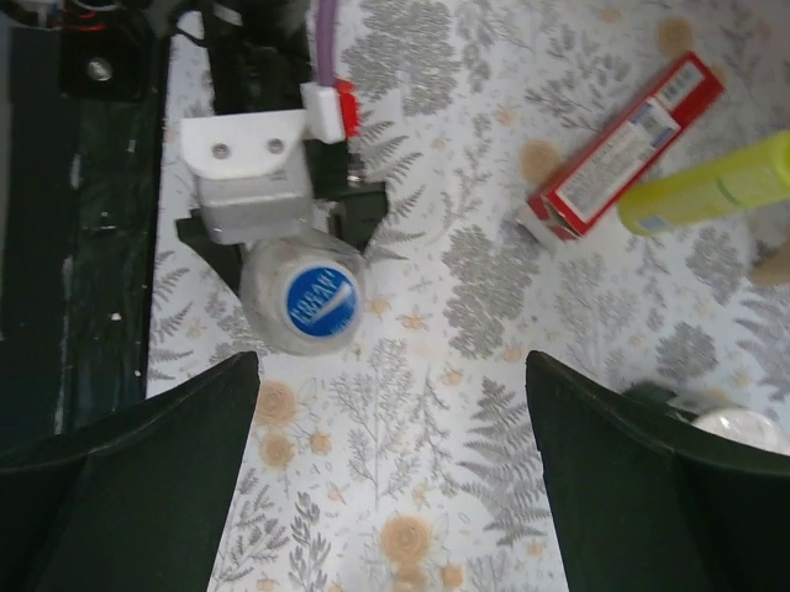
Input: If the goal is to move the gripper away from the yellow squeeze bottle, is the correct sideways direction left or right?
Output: left
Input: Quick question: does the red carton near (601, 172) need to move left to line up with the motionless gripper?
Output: yes
